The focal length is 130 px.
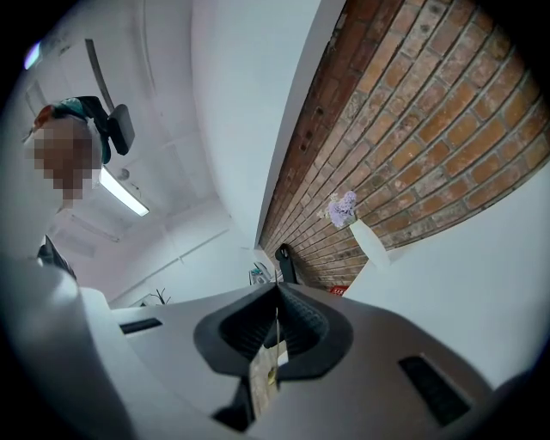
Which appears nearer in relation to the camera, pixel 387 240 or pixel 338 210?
pixel 338 210

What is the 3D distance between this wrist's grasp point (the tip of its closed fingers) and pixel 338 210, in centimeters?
39.0

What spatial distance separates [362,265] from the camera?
2.098 ft

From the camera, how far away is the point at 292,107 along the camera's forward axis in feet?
1.342

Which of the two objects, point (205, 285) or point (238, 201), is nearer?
point (238, 201)

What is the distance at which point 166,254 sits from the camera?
90.93 inches

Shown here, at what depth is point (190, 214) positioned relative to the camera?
9.268 ft

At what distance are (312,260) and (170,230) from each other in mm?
3149

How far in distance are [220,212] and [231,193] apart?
144.4cm

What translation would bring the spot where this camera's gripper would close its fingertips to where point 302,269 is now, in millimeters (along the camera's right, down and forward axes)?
(312, 510, 1299)

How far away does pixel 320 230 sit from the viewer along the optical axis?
828mm

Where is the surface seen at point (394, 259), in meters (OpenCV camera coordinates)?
(0.453, 0.150, 0.382)

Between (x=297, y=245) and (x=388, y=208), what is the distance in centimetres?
88.1

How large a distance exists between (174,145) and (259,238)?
2.045m

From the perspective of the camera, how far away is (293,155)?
2.262 ft

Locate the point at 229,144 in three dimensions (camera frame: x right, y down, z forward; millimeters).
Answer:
(-401, -642, 982)

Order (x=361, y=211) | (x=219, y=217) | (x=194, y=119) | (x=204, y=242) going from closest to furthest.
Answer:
(x=361, y=211) → (x=194, y=119) → (x=204, y=242) → (x=219, y=217)

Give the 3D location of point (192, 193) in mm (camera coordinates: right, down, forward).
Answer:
(-1876, -585, 2577)

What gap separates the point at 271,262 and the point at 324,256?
1888 millimetres

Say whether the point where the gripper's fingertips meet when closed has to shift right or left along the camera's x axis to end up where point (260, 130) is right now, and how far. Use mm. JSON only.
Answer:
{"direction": "left", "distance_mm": 69}

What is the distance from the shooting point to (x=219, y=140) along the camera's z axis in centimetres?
111.7

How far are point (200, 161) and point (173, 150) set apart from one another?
559 mm

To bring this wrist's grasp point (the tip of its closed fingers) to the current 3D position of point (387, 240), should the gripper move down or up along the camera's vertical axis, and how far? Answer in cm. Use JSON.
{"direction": "down", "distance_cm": 3.5}

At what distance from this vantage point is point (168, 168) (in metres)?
1.750

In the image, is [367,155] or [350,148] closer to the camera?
[367,155]

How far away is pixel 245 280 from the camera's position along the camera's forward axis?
7.901 feet

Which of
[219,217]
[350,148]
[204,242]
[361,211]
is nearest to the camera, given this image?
[350,148]
